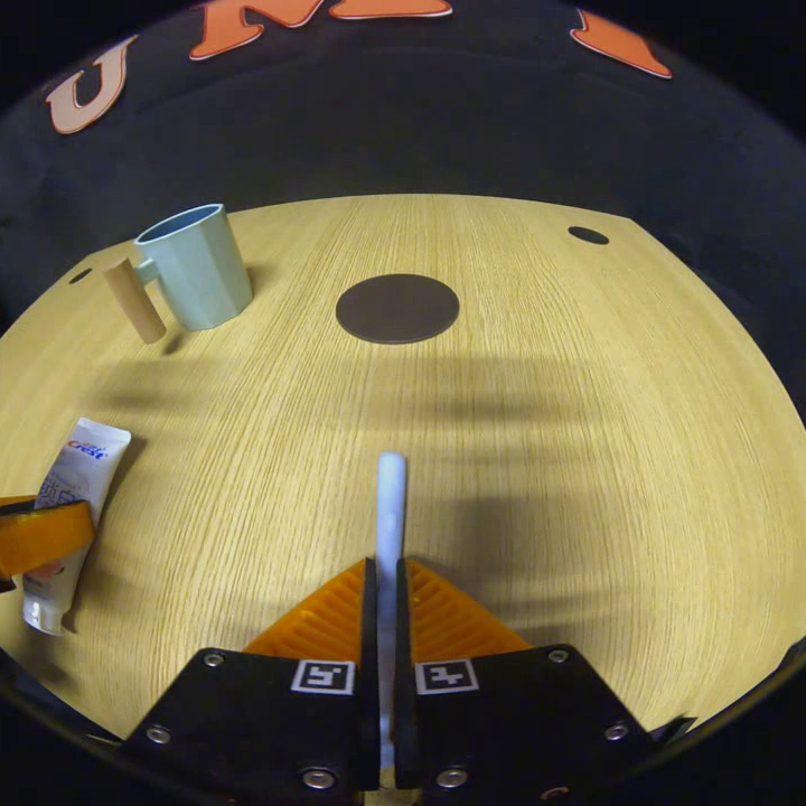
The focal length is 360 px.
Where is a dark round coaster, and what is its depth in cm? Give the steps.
Position in the image: (400, 306)
Endpoints: (336, 308), (458, 308)
Span in pixels = 458 - 336 = 122 px
True span ≈ 8.6 cm
Distance = focal length × true span / span in pixels = 360 × 8.6 / 122 = 25.4 cm
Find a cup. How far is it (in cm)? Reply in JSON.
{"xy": [185, 244], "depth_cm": 19.1}
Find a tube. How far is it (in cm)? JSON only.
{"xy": [81, 474], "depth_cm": 15.8}
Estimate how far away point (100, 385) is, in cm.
23.2
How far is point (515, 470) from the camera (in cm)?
16.2
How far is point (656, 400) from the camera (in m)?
0.176
